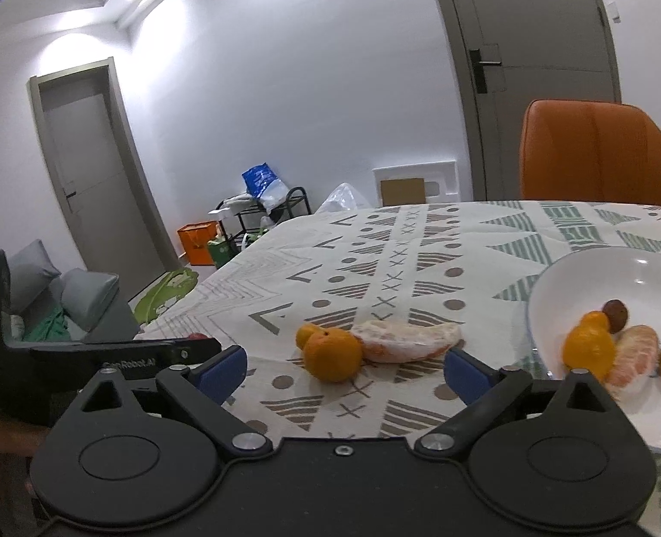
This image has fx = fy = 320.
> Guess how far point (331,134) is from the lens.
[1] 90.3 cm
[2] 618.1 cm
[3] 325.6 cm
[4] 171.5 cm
[4]
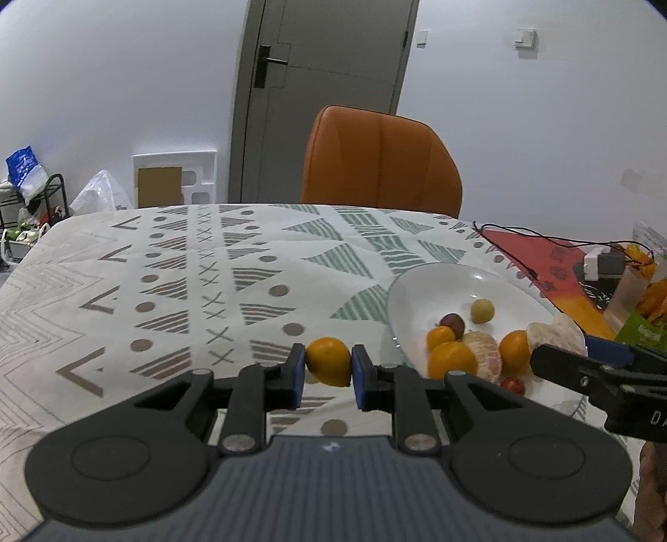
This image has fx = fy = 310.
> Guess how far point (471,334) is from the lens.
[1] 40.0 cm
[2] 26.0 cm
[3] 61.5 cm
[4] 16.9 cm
[2]
